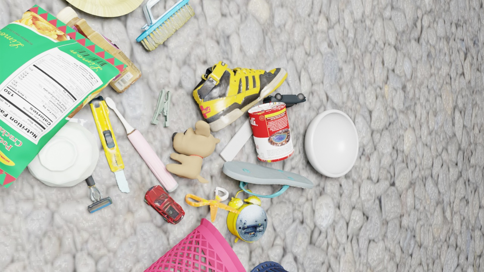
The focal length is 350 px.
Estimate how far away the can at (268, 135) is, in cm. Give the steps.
Opposite edges: (265, 103), (276, 161)
Real size across the view: about 13.6 cm
Apparent size = sqrt((276 - 265)^2 + (161 - 103)^2) = 59 px
Distance from the camera = focal length * real size / apparent size = 350 * 13.6 / 59 = 80.7 cm
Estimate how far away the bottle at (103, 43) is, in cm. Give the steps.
Opposite edges: (63, 8), (131, 84)
Real size across the view: about 18.5 cm
Apparent size = sqrt((131 - 63)^2 + (84 - 8)^2) = 102 px
Distance from the camera = focal length * real size / apparent size = 350 * 18.5 / 102 = 63.5 cm
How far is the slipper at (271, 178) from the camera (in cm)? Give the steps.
Opposite edges: (222, 167), (312, 187)
Real size across the view: about 21.5 cm
Apparent size = sqrt((312 - 222)^2 + (187 - 167)^2) = 92 px
Distance from the camera = focal length * real size / apparent size = 350 * 21.5 / 92 = 81.8 cm
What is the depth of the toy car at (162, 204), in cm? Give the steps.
Opposite edges: (148, 189), (181, 219)
Real size across the view: about 9.0 cm
Apparent size = sqrt((181 - 148)^2 + (219 - 189)^2) = 45 px
Distance from the camera = focal length * real size / apparent size = 350 * 9.0 / 45 = 70.0 cm
